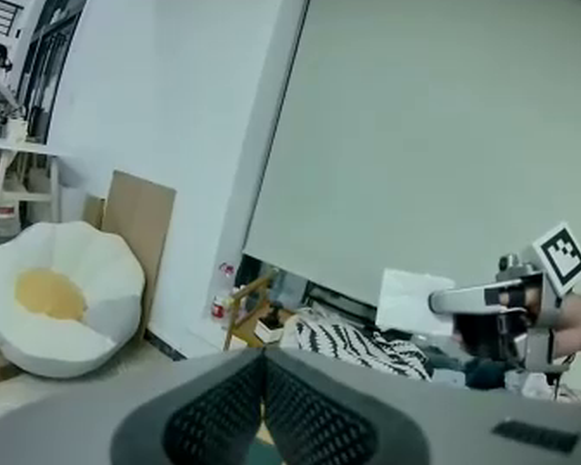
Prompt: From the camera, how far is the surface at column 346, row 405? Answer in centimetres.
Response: That's 6.5 centimetres.

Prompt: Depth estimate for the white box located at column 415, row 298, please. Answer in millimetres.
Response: The white box located at column 415, row 298 sits about 291 millimetres away.

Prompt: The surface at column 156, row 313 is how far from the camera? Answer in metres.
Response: Looks like 1.438 metres.

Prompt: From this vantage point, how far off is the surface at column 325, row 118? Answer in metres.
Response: Roughly 1.210 metres from the viewpoint.

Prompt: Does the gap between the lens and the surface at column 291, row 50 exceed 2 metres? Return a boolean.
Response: False

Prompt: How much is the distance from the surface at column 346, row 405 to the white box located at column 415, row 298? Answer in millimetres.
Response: That's roughly 263 millimetres.

